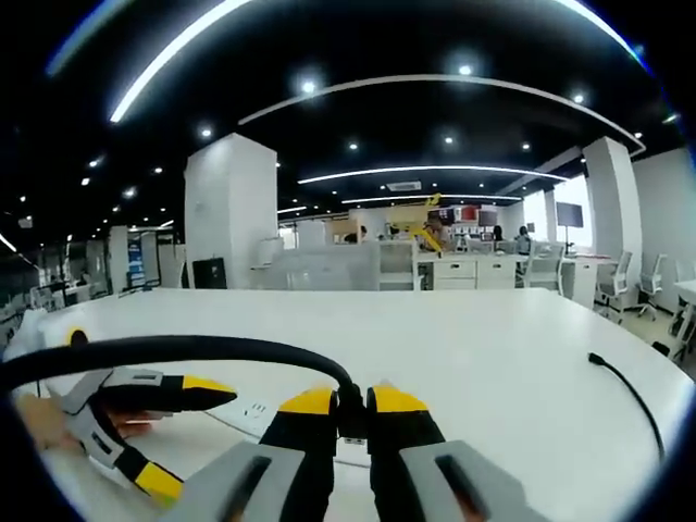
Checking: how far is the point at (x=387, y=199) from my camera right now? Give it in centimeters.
497.7 centimeters
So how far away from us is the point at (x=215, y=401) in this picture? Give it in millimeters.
153 millimeters
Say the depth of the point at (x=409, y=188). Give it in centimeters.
487.8 centimeters
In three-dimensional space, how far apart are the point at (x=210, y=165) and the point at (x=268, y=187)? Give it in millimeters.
921 millimeters
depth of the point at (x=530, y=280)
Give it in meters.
1.665 meters
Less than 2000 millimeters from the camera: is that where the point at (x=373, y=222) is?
no
